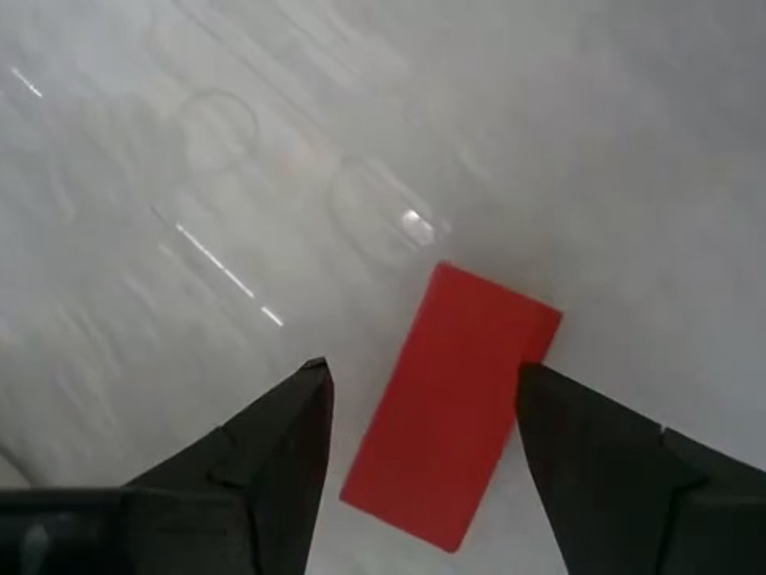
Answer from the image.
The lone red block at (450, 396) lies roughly 0.9 centimetres from the fingertips.
